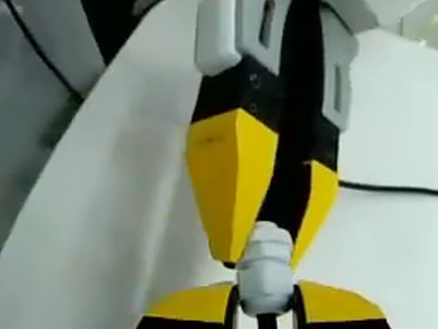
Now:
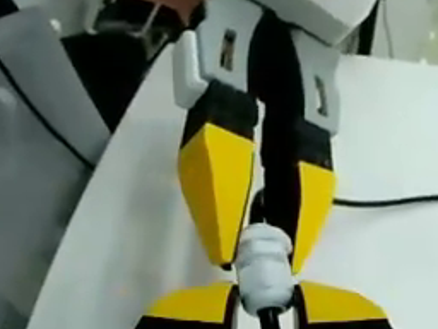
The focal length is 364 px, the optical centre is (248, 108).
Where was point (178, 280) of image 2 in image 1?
[157, 240]
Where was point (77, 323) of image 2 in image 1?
[48, 271]
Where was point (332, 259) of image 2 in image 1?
[318, 237]
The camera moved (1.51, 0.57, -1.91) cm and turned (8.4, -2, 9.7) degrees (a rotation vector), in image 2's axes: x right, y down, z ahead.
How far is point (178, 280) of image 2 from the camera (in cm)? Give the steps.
Same point in image 1: (157, 240)
Lens distortion: too large to triangulate
Estimated depth ≈ 24.1 cm
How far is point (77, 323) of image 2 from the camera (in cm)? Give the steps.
Same point in image 1: (48, 271)
Lens distortion: too large to triangulate
Estimated depth ≈ 19.7 cm
